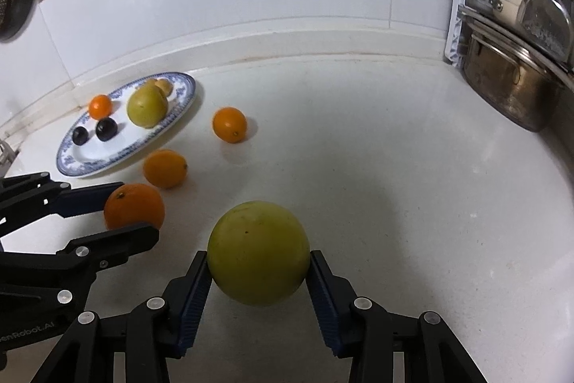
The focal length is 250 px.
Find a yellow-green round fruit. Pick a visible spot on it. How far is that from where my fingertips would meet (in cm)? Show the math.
Where the fingertips would meet: pixel (260, 257), depth ≈ 12.9 cm
Yellow-green round fruit: pixel (259, 253), depth ≈ 9.1 cm
Forward = object depth - fingertip depth = 9.1 - 12.9 = -3.8 cm
Right of the fingertips ≈ -0.1 cm
Down from the fingertips ≈ -1.3 cm
Distance = sqrt(forward^2 + right^2 + down^2) = sqrt((-3.8)^2 + (-0.1)^2 + (-1.3)^2) = 4.0 cm
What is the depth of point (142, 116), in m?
0.234
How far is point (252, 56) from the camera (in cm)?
34.2
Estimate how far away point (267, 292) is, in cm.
9.3
